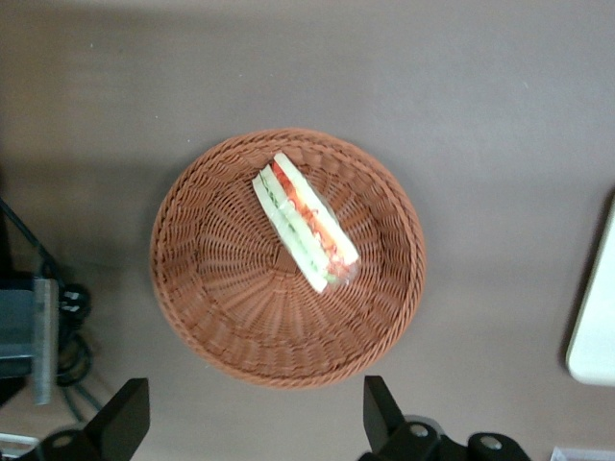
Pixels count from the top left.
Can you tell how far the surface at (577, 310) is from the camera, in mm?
about 464 mm
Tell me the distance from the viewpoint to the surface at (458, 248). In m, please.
about 0.444 m
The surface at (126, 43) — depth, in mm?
about 390 mm
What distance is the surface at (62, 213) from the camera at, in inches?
about 17.3 in
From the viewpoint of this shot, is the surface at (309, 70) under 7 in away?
nope
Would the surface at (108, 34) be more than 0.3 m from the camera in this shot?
yep
